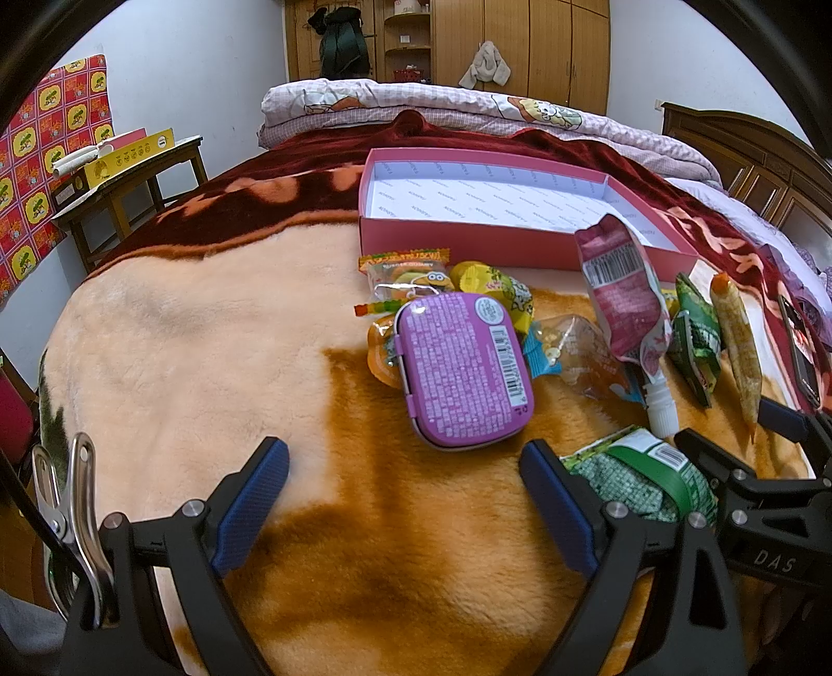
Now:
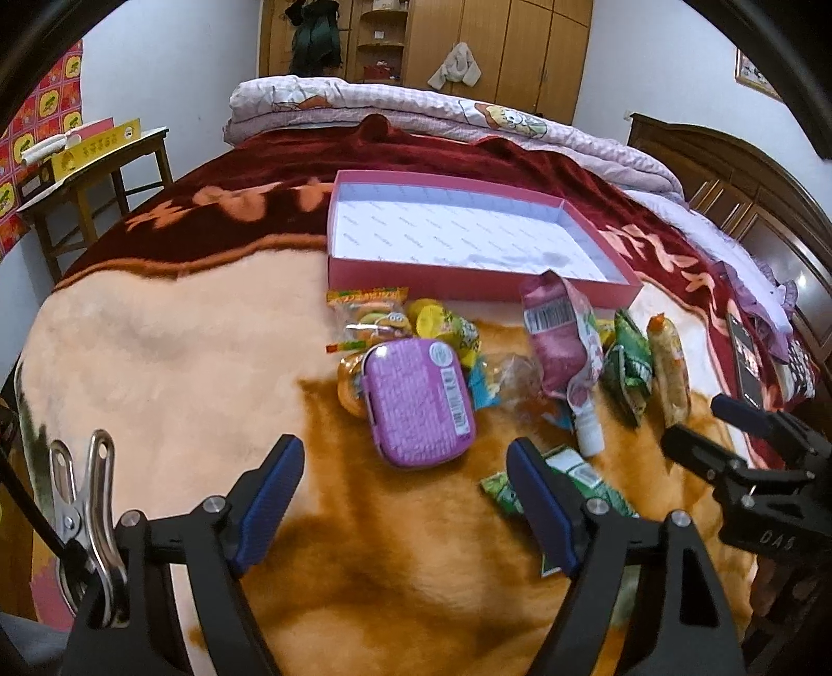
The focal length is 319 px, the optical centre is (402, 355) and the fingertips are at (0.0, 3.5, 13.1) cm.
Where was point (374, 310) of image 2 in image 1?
[411, 270]
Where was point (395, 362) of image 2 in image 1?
[434, 317]
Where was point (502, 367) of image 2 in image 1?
[561, 331]
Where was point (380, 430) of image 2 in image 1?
[416, 400]
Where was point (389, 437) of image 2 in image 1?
[427, 407]
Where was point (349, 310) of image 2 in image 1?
[383, 272]
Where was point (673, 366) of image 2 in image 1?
[744, 332]
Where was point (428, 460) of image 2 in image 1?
[476, 438]
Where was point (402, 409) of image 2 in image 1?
[443, 372]
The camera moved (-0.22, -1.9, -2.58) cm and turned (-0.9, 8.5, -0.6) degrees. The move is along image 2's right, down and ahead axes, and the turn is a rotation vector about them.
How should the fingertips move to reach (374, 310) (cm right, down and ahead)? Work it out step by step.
Same point in image 1: (411, 270)
Lens distortion: small
With the camera's turn undone = (411, 270) rotated by (0.9, -8.5, 0.6) degrees = (364, 264)
Shift in y = 264 − 310 = -46 px
Pixels from centre = 264 − 355 = -91 px
Depth = (focal length × move down − pixels from centre × move ahead) ÷ shift = (319 × (-1.9) − (-91) × (-2.58)) ÷ (-46) = (-606.1 − 234.78) ÷ (-46) = -840.88 ÷ (-46) = 18.3 cm
Right of the camera = (x − centre x) × depth ÷ focal length = (374 − 402) × 18.3 ÷ 319 = -1.6 cm
Down from the camera = (y − centre y) × depth ÷ focal length = (310 − 355) × 18.3 ÷ 319 = -2.6 cm
Offset = (right, down, depth) − fingertips = (-1.6, -2.6, 18.3) − (0.0, 3.5, 13.1) = (-1.6, -6.1, 5.2) cm
Between the fingers? no
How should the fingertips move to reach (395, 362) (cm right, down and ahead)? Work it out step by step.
Same point in image 1: (434, 317)
Lens distortion: small
With the camera's turn undone = (434, 317) rotated by (0.9, -8.5, 0.6) degrees = (387, 312)
Shift in y = 312 − 362 = -50 px
Pixels from centre = 312 − 355 = -43 px
Depth = (focal length × move down − pixels from centre × move ahead) ÷ shift = (319 × (-1.9) − (-43) × (-2.58)) ÷ (-50) = (-606.1 − 110.94) ÷ (-50) = -717.04 ÷ (-50) = 14.3 cm
Right of the camera = (x − centre x) × depth ÷ focal length = (395 − 402) × 14.3 ÷ 319 = -0.3 cm
Down from the camera = (y − centre y) × depth ÷ focal length = (362 − 355) × 14.3 ÷ 319 = 0.3 cm
Offset = (right, down, depth) − fingertips = (-0.3, 0.3, 14.3) − (0.0, 3.5, 13.1) = (-0.3, -3.2, 1.2) cm
Between the fingers? no
